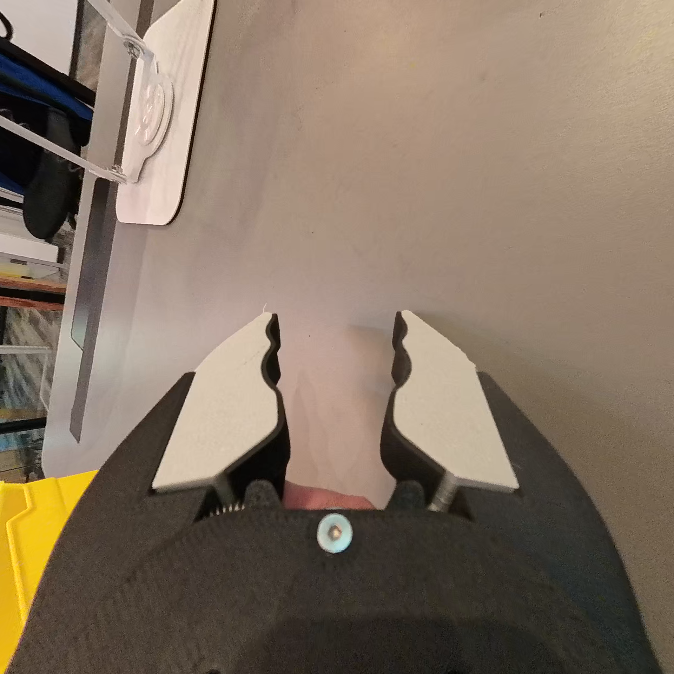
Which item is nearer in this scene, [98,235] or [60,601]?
[60,601]

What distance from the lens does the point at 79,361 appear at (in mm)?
432

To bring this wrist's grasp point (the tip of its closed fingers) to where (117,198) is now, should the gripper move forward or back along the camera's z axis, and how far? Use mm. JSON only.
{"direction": "forward", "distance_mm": 223}

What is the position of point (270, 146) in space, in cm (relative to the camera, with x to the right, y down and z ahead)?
(-4.9, -14.1, 20.9)

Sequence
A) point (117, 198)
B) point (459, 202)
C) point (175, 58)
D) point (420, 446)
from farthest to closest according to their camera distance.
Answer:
1. point (117, 198)
2. point (175, 58)
3. point (459, 202)
4. point (420, 446)

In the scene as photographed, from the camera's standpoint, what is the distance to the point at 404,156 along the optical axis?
149 millimetres

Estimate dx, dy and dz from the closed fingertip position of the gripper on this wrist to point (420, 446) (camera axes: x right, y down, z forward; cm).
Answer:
(1.9, 3.7, -7.6)

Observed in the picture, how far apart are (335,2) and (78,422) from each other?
1.858 ft

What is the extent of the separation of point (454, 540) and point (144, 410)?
34.4 cm

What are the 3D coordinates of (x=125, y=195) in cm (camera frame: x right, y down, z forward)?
(-26.1, -17.5, 35.0)

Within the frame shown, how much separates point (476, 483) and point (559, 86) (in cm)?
15.3

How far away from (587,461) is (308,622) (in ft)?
0.373

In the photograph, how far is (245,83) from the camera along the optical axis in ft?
0.755

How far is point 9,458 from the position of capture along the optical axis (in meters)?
2.642

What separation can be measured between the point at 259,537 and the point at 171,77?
1.394ft

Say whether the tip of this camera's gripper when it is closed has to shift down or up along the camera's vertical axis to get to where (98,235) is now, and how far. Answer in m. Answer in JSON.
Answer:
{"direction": "up", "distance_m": 0.138}

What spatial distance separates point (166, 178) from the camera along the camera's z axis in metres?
0.292

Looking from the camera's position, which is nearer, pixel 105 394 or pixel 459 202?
pixel 459 202

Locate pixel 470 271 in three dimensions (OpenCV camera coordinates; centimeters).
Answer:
(6.1, -3.0, 12.8)

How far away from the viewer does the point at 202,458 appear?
0.213 feet

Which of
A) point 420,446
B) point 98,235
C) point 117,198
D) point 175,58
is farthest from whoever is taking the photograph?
point 98,235

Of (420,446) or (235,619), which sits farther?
(420,446)

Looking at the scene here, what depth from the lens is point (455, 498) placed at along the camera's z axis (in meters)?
0.061

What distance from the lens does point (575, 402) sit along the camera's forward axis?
10.5 centimetres

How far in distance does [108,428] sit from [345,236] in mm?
388

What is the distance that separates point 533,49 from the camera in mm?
118

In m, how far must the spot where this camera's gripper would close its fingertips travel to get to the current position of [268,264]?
0.090
